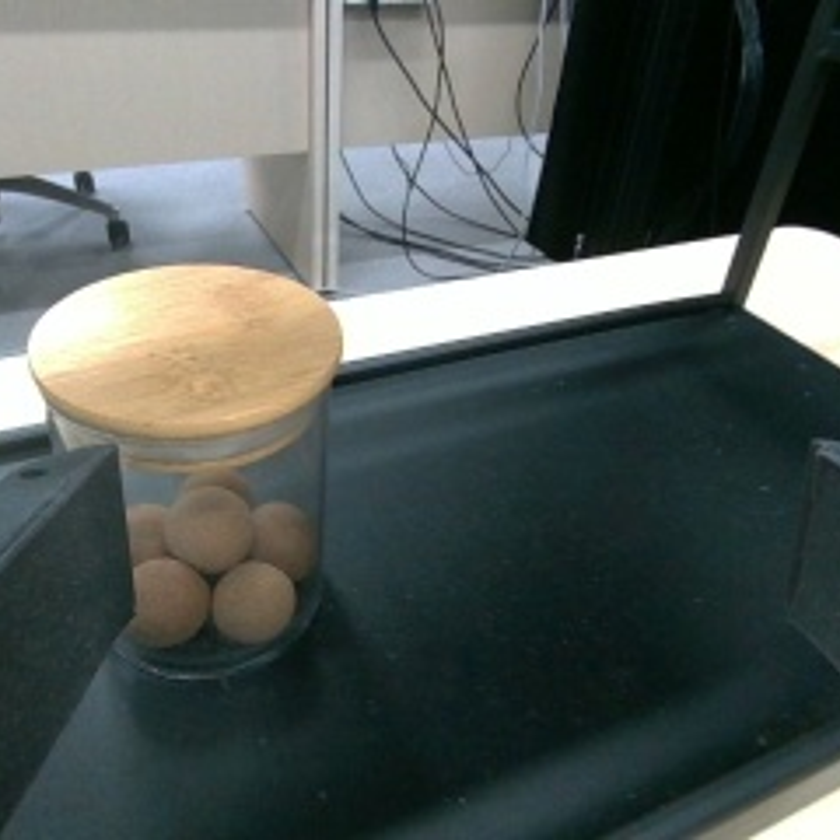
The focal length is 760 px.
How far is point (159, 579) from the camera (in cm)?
17.4
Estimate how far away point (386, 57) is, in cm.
148.5
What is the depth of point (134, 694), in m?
0.191
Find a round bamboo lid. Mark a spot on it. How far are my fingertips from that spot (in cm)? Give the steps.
Where the fingertips would meet: pixel (463, 471), depth ≈ 11.4 cm
Round bamboo lid: pixel (183, 355), depth ≈ 15.8 cm
Forward = object depth − fingertip depth = 15.8 − 11.4 = 4.4 cm
Right of the fingertips ≈ -5.4 cm
Down from the fingertips ≈ -2.1 cm
Distance = √(forward² + right² + down²) = √(4.4² + (-5.4)² + (-2.1)²) = 7.3 cm
